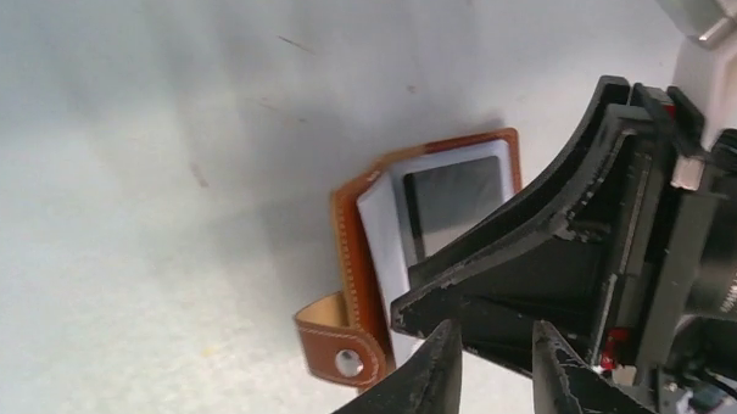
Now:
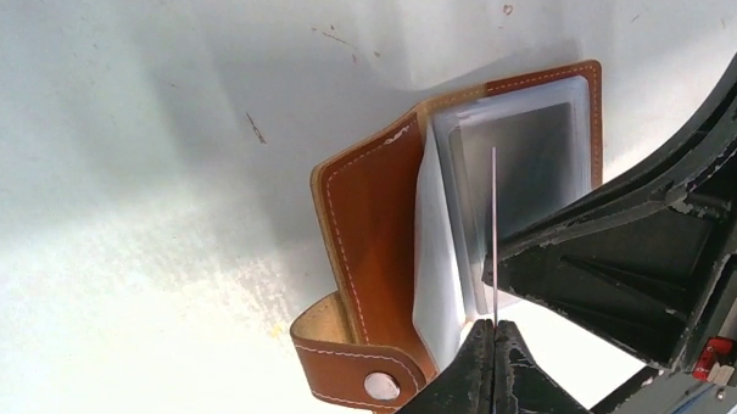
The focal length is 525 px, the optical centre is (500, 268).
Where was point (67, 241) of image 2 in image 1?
[29, 261]
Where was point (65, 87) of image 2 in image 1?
[43, 136]
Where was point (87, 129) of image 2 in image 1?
[57, 170]
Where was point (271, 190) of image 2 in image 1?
[210, 226]
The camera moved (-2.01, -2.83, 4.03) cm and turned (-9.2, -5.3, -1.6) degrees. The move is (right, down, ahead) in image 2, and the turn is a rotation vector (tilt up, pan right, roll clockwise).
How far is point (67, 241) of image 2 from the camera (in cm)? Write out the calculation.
Match in image 1: (29, 261)
Lens distortion: small
Without the rotation = (29, 261) rotated by (9.2, 5.3, 1.6) degrees = (105, 168)
Shift in y = 168 - 241 = -73 px
Pixels from centre = 168 - 268 = -100 px
Depth = (focal length * move down - pixels from centre * move ahead) / shift = (525 * (-2.83) - (-100) * 4.03) / (-73) = (-1485.75 - (-403)) / (-73) = -1082.75 / (-73) = 14.8 cm
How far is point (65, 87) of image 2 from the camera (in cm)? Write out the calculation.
Match in image 1: (43, 136)
Lens distortion: small
Without the rotation = (43, 136) rotated by (9.2, 5.3, 1.6) degrees = (105, 43)
Shift in y = 43 - 87 = -44 px
Pixels from centre = 43 - 268 = -225 px
Depth = (focal length * move down - pixels from centre * move ahead) / shift = (525 * (-2.83) - (-225) * 4.03) / (-44) = (-1485.75 - (-906.75)) / (-44) = -579 / (-44) = 13.2 cm
